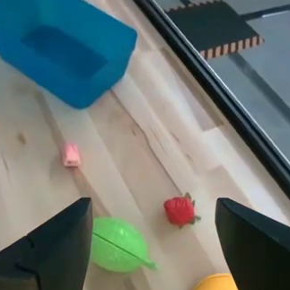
[INFO] width of the red strawberry located at [179, 211] in scene: 3 centimeters
[INFO] deeper of the teal-blue tupperware located at [59, 48] and the red strawberry located at [179, 211]: the teal-blue tupperware
[INFO] d(the red strawberry located at [179, 211], the teal-blue tupperware located at [59, 48]): 31 centimeters
